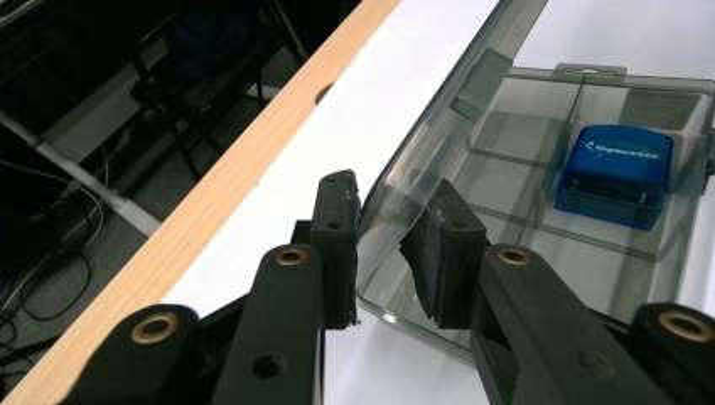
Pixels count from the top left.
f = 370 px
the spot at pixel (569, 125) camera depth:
223 mm
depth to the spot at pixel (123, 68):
1340 mm
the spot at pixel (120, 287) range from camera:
342 mm
